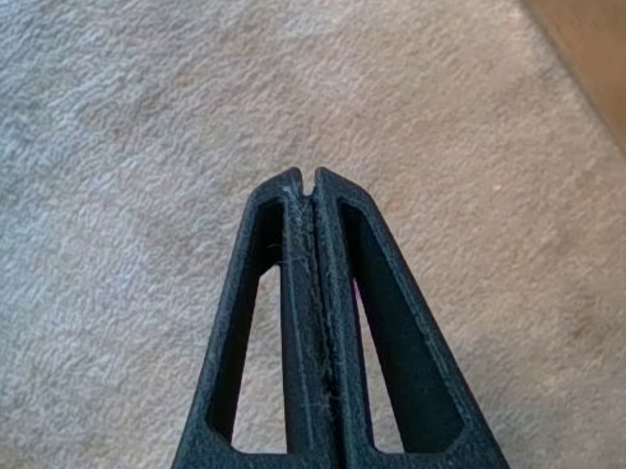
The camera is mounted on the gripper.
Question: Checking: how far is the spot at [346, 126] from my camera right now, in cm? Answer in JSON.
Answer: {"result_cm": 68.8}

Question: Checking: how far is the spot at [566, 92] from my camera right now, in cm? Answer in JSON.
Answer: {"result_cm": 71.1}

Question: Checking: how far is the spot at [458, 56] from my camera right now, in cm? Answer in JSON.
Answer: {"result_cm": 70.5}

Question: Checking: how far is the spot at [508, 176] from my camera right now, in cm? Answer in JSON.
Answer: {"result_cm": 69.6}

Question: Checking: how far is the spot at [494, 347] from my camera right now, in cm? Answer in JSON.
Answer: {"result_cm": 67.8}

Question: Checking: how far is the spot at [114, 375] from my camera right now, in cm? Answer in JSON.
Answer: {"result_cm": 64.3}

